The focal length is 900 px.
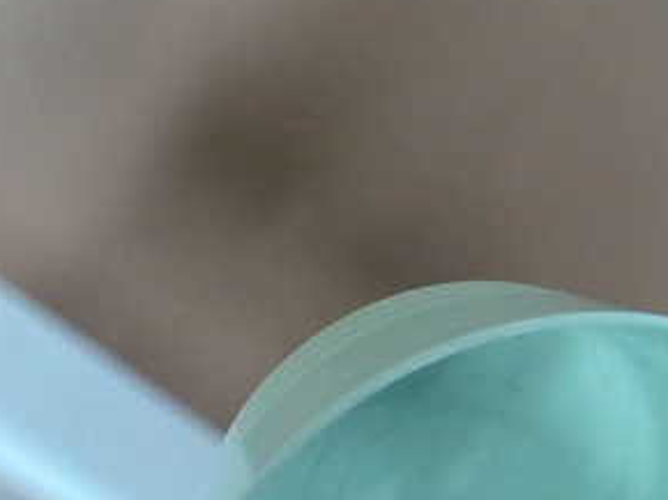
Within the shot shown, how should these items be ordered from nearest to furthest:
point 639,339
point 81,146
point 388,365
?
point 388,365 → point 639,339 → point 81,146

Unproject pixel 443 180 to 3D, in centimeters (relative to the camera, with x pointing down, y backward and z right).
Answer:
(-2.6, -33.5, 4.0)

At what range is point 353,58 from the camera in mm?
310

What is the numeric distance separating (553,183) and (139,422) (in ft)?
0.59

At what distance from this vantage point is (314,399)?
13.8 cm

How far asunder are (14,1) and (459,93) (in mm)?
155

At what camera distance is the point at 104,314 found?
1.096 feet

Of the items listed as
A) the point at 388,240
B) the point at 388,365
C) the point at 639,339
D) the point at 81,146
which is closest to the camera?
the point at 388,365

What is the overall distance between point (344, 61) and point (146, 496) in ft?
0.53

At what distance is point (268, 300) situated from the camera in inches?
13.52

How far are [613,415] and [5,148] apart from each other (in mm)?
215

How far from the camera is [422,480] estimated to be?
203 millimetres

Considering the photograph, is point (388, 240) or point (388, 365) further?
point (388, 240)

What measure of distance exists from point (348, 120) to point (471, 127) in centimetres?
4.5

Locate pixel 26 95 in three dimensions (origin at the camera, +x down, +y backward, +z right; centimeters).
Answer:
(-5.2, -29.5, -10.4)

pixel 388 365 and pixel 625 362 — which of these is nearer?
pixel 388 365

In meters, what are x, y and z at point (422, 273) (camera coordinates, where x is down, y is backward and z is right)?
(0.009, -0.350, 0.033)

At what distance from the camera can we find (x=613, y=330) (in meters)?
0.18

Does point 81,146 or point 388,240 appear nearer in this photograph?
point 81,146

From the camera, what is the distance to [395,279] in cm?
34.9

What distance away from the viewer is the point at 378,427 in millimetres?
198

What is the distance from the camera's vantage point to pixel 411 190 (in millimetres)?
335
